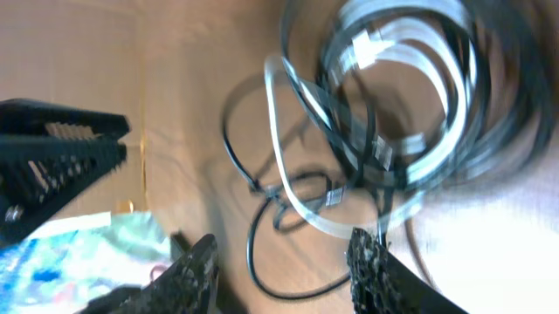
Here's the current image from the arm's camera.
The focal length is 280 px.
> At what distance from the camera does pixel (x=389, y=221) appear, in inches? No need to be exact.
7 inches
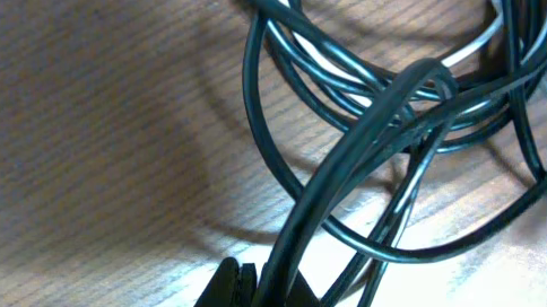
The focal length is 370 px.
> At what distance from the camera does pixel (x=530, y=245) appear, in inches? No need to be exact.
6 inches
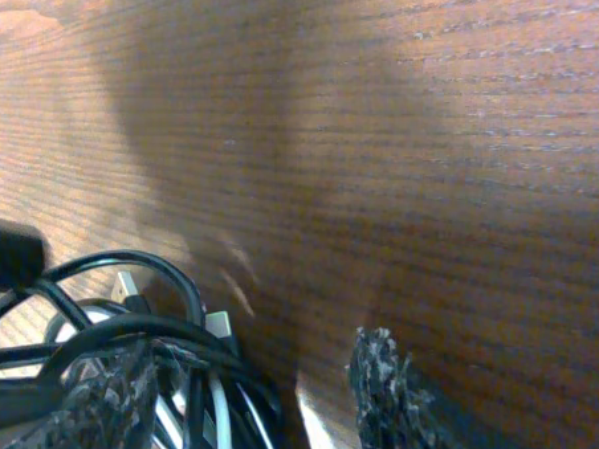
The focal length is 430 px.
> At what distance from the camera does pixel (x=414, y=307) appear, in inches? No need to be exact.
4 inches
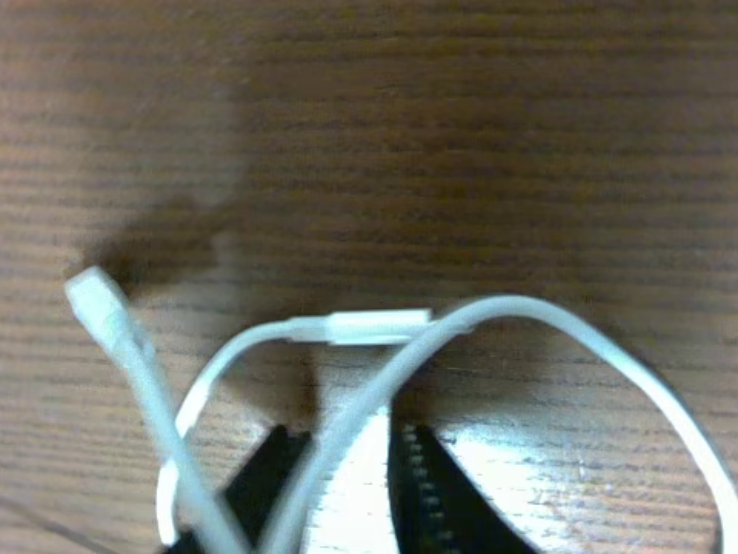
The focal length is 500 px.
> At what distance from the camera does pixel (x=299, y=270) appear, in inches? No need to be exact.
4 inches
